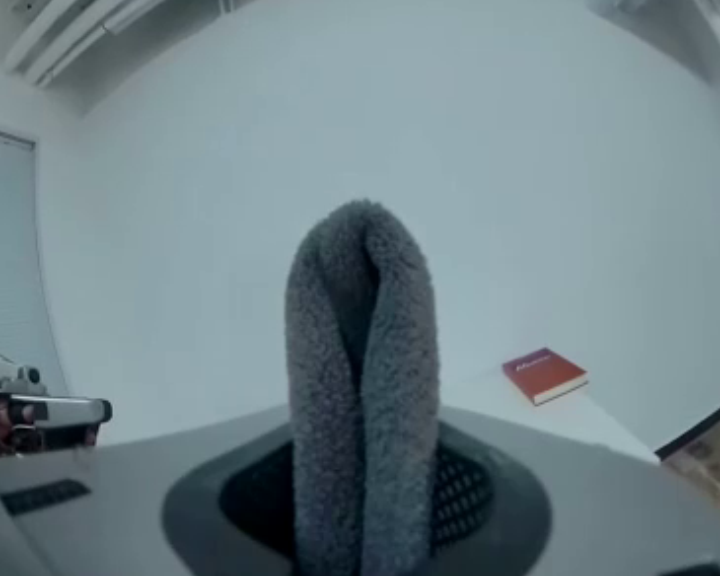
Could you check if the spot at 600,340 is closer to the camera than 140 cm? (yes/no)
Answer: yes
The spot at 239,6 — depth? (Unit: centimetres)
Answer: I'd say 100 cm.
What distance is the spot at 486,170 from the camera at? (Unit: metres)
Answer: The depth is 0.92 m.
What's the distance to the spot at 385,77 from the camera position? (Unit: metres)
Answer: The camera is 0.94 m from the spot at 385,77.
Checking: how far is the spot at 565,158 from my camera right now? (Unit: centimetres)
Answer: About 87 cm from the camera.
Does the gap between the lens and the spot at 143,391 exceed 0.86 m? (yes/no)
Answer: yes
